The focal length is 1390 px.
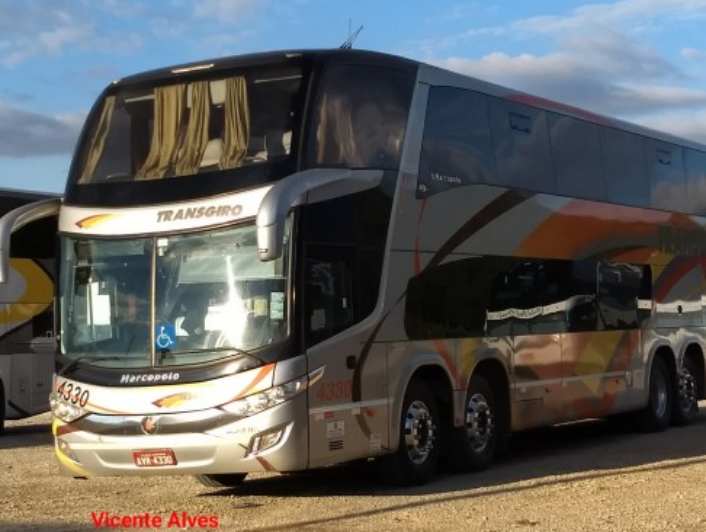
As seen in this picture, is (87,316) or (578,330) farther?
(578,330)

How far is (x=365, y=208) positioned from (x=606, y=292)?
20.4 feet

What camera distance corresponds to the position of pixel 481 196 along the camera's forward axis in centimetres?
1536

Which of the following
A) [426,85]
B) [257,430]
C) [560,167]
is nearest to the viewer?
[257,430]

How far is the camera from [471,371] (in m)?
14.9

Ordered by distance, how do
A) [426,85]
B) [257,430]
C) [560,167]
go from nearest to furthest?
[257,430] < [426,85] < [560,167]

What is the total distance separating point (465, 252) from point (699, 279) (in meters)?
7.79

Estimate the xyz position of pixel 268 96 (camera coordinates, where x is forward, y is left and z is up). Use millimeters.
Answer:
(12780, 782, 1557)

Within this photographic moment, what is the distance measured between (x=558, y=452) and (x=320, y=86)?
671 centimetres

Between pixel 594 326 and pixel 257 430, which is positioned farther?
pixel 594 326

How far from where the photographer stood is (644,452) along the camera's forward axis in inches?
664

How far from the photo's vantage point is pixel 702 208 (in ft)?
71.8

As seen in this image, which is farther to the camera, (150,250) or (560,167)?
(560,167)

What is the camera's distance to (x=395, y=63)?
14.0 meters

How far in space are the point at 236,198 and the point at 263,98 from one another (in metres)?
1.14

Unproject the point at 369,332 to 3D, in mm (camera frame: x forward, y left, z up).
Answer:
(13060, -157, -622)

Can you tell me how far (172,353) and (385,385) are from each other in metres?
2.21

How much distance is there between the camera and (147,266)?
40.9 ft

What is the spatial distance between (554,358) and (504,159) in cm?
263

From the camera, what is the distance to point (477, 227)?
15225 millimetres

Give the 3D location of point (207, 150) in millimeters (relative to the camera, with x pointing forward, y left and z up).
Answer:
(12743, 1337, 1058)

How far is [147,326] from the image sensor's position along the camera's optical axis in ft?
40.4

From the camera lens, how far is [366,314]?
42.8ft
